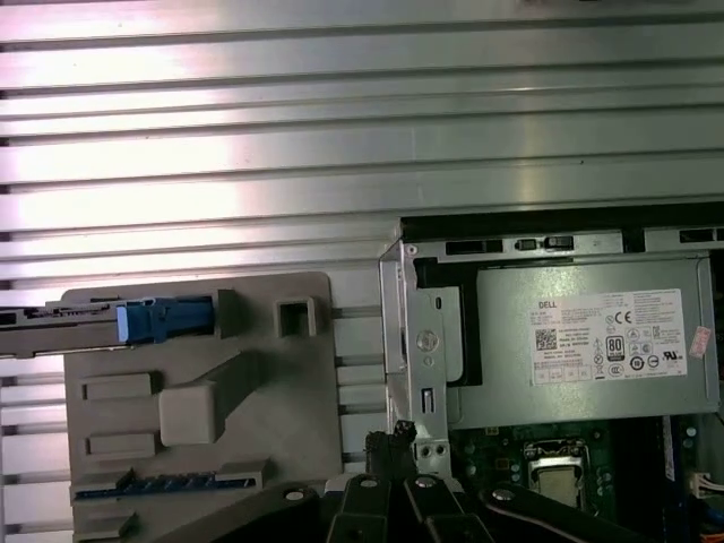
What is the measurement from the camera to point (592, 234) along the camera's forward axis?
208mm

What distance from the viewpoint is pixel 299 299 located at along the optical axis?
32.7 centimetres

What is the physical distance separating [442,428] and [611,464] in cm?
23.8

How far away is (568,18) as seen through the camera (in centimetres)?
38.1

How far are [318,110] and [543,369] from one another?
0.275 m

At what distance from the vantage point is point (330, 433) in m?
0.364

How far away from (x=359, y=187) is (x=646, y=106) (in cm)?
25.8

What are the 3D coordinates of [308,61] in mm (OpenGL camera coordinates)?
(-44, 182, -377)

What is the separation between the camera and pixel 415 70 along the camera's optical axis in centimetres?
37.8

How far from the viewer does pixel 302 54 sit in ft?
1.235

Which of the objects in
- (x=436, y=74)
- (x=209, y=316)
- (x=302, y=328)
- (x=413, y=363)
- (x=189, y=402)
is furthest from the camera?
(x=436, y=74)

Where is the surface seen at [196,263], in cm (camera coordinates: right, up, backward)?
(-13.6, 1.2, -37.2)

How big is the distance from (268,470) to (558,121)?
0.378 m

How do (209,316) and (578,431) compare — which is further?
(578,431)

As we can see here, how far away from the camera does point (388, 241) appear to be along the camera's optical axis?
37.5 centimetres

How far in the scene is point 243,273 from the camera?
0.372 m

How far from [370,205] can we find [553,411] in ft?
0.722

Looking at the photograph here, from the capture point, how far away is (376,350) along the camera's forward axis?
372 millimetres

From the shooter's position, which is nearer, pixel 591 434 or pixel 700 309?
pixel 700 309

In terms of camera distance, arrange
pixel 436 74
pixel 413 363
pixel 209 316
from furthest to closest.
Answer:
pixel 436 74, pixel 209 316, pixel 413 363

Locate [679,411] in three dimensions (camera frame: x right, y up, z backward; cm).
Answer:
(15.6, -6.5, -21.7)

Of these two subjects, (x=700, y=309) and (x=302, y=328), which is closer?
(x=700, y=309)

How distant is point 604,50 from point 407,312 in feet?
1.103
